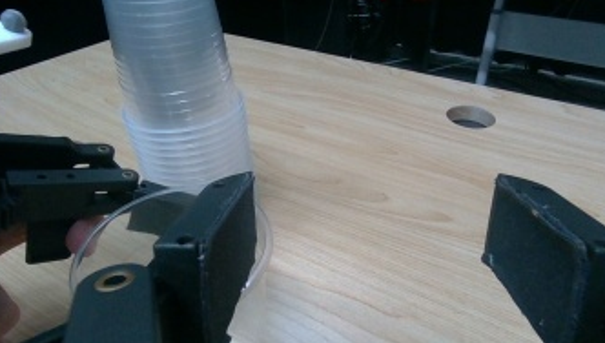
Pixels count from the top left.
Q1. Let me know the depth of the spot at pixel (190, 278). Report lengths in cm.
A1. 7.2cm

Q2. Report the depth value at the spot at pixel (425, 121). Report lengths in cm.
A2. 40.1cm

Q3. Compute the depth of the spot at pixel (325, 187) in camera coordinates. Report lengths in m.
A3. 0.320m

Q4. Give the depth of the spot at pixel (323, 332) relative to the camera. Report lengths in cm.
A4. 21.6cm

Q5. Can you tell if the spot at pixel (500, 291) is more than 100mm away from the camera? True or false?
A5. true

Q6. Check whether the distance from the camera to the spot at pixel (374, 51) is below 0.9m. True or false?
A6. false

